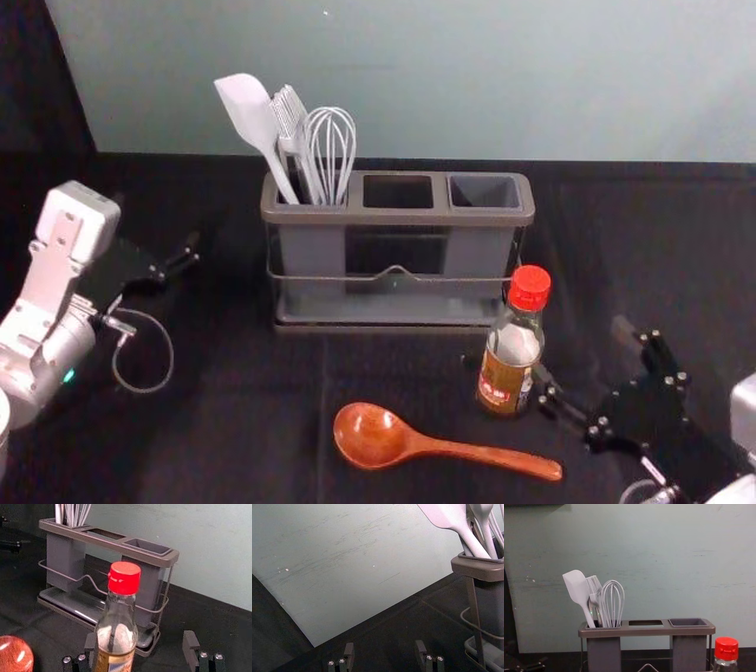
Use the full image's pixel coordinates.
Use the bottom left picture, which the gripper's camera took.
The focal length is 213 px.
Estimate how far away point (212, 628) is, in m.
0.42
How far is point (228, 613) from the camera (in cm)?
48.3
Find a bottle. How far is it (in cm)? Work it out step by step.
Pixel: (117, 638)
Opposite edges: (97, 624), (137, 627)
Size in the image = sqrt((137 - 97)^2 + (627 - 624)^2) = 40 px
Actual size: about 4.1 cm
Distance from the camera = focal length * actual size / size in the image = 213 * 4.1 / 40 = 21.8 cm
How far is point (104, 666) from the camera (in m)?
0.22
